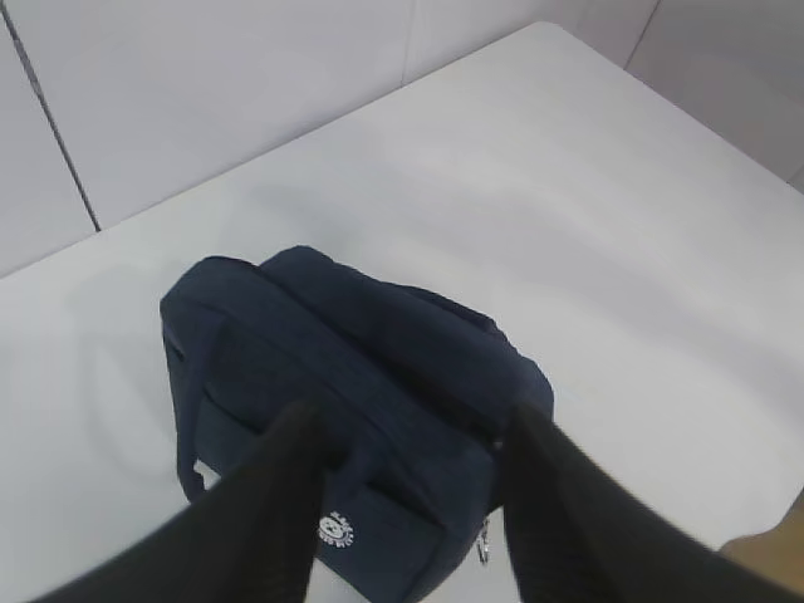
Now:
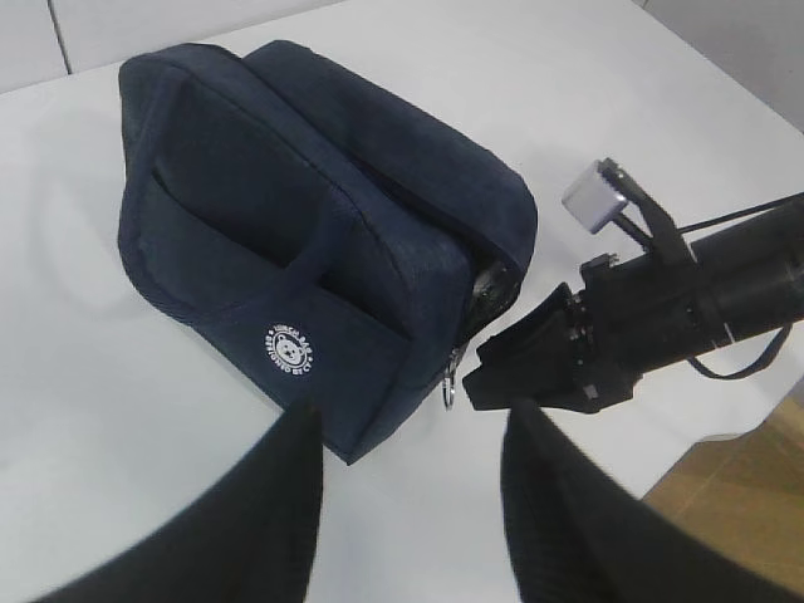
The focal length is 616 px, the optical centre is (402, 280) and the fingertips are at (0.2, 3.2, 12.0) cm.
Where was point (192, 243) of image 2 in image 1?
[236, 442]
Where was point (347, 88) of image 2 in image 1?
[369, 295]
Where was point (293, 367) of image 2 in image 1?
[335, 540]
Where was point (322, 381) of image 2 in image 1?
[364, 553]
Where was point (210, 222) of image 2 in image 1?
[252, 426]
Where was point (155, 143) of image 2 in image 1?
[203, 374]
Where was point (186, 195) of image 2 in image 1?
[228, 403]
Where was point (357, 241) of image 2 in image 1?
[391, 466]
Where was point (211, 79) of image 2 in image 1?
[247, 321]
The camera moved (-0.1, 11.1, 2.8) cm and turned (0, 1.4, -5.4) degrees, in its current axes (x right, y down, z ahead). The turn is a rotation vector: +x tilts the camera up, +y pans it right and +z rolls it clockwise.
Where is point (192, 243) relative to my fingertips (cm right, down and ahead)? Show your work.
In image 1: (236, 442)
Lens distortion: small
Without the rotation = (236, 442) rotated by (0, -1.4, 5.4) degrees = (205, 426)
Parallax in y = 426 - 243 = 183 px
Pixels from centre = 426 - 280 = 146 px
Depth = (focal length * move down - pixels from centre * move ahead) / parallax = (616 * 11.1 - 146 * 2.8) / 183 = (6837.6 - 408.8) / 183 = 6428.8 / 183 = 35.1 cm
Right of the camera ~ -11.8 cm
Down from the camera ~ -2.1 cm
Offset = (right, down, depth) - fingertips = (-11.8, -2.1, 35.1) - (0.2, 3.2, 12.0) = (-12.0, -5.3, 23.1) cm
Between the fingers? no
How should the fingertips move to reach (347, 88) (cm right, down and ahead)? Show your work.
In image 1: (369, 295)
Lens distortion: small
Without the rotation = (369, 295) rotated by (0, -1.4, 5.4) degrees = (353, 291)
Parallax in y = 291 - 88 = 203 px
Pixels from centre = 291 - 280 = 11 px
Depth = (focal length * move down - pixels from centre * move ahead) / parallax = (616 * 11.1 - 11 * 2.8) / 203 = (6837.6 - 30.8) / 203 = 6806.8 / 203 = 33.5 cm
Right of the camera = (x - centre x) * depth / focal length = (347 - 402) * 33.5 / 616 = -3.0 cm
Down from the camera = (y - centre y) * depth / focal length = (88 - 280) * 33.5 / 616 = -10.4 cm
Offset = (right, down, depth) - fingertips = (-3.0, -10.4, 33.5) - (0.2, 3.2, 12.0) = (-3.2, -13.6, 21.5) cm
Between the fingers? no
